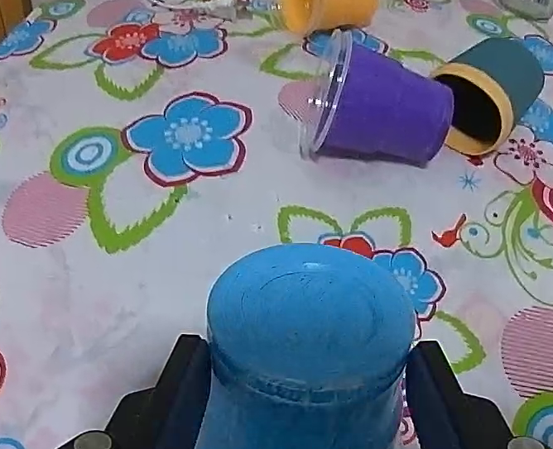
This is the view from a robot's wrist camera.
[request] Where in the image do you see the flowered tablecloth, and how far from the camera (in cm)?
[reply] column 134, row 269, 25.6 cm
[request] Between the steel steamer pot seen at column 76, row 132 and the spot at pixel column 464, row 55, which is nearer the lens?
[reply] not in view
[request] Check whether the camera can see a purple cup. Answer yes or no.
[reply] yes
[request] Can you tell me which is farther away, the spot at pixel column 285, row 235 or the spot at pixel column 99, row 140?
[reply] spot at pixel column 99, row 140
